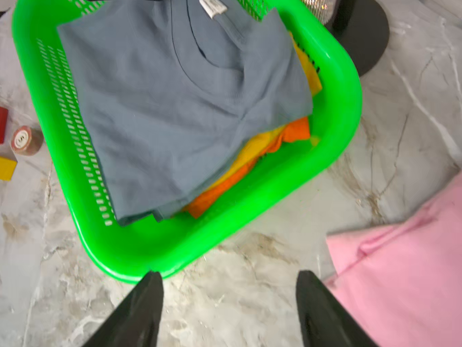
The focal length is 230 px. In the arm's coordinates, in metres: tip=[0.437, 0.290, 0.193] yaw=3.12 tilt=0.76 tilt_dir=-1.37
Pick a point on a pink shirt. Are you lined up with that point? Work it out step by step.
Pink shirt: pixel (455, 250)
Going straight down, the gripper lands at: (263, 245)
Error right in the image ~ 0.180 m
Error up in the image ~ 0.000 m
Image right, in the arm's axes = (cos(yaw), sin(yaw)) = (cos(3.12), sin(3.12)) = (-1.000, 0.022)
Image up, in the arm's axes = (-sin(yaw), cos(yaw)) = (-0.022, -1.000)
Move = error right * image right + error up * image up = 0.180 * (-1.000, 0.022) + 0.000 * (-0.022, -1.000) = (-0.180, 0.004) m
Target = tip + move = (0.437, 0.290) + (-0.180, 0.004) = (0.257, 0.294) m
Distance to move = sqrt((-0.180)**2 + 0.004**2) = 0.180 m
Lined up (within 0.02 m)? 0.180 >= 0.02, so no
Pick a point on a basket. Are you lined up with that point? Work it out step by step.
Basket: pixel (343, 108)
Going straight down, the gripper lands at: (263, 245)
Error right in the image ~ 0.073 m
Error up in the image ~ 0.102 m
Image right, in the arm's axes = (cos(yaw), sin(yaw)) = (cos(3.12), sin(3.12)) = (-1.000, 0.022)
Image up, in the arm's axes = (-sin(yaw), cos(yaw)) = (-0.022, -1.000)
Move = error right * image right + error up * image up = 0.073 * (-1.000, 0.022) + 0.102 * (-0.022, -1.000) = (-0.075, -0.100) m
Target = tip + move = (0.437, 0.290) + (-0.075, -0.100) = (0.362, 0.190) m
Distance to move = sqrt((-0.075)**2 + (-0.100)**2) = 0.125 m
Lined up (within 0.02 m)? 0.125 >= 0.02, so no
